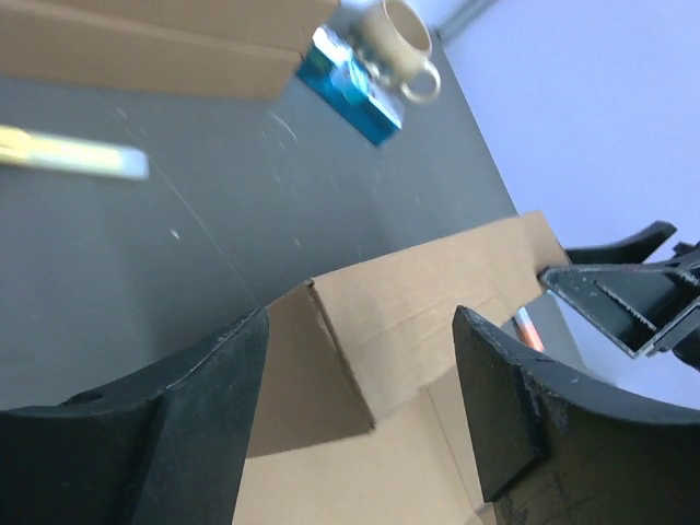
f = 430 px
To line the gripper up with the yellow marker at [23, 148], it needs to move 216 mm to the left.
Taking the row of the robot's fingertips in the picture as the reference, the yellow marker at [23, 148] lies above it.
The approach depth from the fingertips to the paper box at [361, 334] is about 8 mm.
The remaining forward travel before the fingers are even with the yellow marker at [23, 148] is 148 mm.
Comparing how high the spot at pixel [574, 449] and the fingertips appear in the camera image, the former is lower.
